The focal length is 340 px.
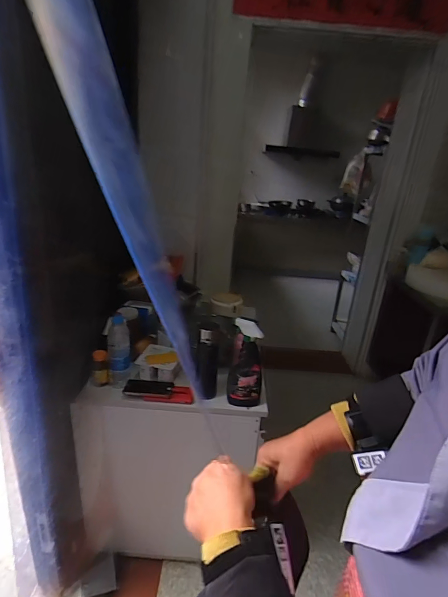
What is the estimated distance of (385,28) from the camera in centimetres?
203.5

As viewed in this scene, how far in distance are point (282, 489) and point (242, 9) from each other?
2.087 meters

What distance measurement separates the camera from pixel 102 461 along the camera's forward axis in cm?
106.2

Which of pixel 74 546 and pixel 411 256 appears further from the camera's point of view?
pixel 411 256

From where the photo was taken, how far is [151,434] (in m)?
1.042

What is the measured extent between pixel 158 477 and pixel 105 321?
57.8 centimetres

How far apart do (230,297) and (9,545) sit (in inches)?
46.96

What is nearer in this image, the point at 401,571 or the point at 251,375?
the point at 401,571

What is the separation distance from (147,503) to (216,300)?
2.415 ft

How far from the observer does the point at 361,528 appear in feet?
0.953

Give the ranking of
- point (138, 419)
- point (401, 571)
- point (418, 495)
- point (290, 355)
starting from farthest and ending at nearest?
point (290, 355) → point (138, 419) → point (418, 495) → point (401, 571)

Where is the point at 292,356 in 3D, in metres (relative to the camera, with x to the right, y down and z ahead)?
(0.513, 0.436, 2.570)

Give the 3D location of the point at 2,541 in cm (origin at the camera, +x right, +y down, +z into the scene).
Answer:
(-79.5, 87.4, 123.9)

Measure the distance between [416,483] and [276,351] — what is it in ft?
7.606

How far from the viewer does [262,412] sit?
3.220 ft

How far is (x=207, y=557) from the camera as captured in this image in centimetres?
34.1

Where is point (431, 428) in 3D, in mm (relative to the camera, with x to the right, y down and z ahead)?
(179, 113, 295)

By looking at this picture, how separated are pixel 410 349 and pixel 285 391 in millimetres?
927

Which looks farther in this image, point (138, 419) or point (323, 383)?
point (323, 383)

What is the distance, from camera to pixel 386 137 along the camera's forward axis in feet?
7.640

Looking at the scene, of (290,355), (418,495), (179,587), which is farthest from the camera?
(290,355)

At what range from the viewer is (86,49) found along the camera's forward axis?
1.322 ft

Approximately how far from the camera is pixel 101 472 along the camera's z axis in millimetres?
1071
